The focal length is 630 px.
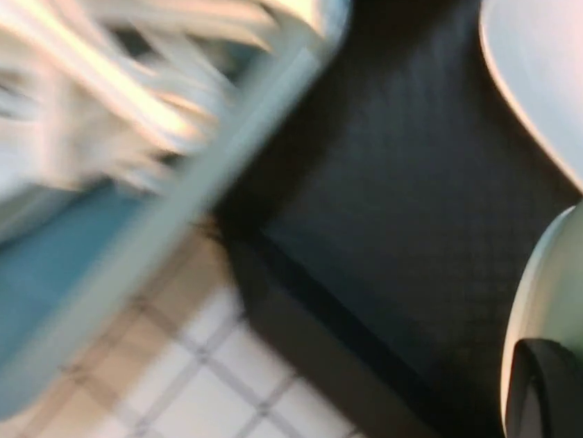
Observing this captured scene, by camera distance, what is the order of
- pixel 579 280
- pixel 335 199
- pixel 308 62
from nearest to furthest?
pixel 579 280 < pixel 308 62 < pixel 335 199

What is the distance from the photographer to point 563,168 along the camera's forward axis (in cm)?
30.4

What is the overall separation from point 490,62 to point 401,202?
8.1cm

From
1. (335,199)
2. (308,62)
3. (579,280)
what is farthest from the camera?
(335,199)

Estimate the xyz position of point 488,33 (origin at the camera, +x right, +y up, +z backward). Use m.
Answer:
(0.096, 0.091, -0.303)

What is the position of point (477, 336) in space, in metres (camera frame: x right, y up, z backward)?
(0.093, -0.059, -0.308)

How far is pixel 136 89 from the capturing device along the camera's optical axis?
0.262 meters

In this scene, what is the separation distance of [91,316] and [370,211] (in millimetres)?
144

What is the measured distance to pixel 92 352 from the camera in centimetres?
32.6

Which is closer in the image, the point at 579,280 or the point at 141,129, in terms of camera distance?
the point at 579,280

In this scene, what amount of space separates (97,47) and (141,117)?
0.117 feet

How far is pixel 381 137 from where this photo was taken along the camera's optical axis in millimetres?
315

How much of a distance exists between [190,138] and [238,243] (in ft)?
0.234

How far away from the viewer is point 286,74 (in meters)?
0.227

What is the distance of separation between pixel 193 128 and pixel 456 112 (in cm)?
13.4

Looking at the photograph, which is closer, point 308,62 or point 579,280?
point 579,280

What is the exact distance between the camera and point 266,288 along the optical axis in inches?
11.91

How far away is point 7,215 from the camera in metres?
0.298

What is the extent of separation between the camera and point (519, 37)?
30.2 cm

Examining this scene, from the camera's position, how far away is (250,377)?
0.321m

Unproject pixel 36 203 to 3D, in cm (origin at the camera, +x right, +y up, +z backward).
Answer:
(-11.8, 0.7, -30.2)

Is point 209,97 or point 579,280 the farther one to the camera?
point 209,97

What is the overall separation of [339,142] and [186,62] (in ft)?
0.283
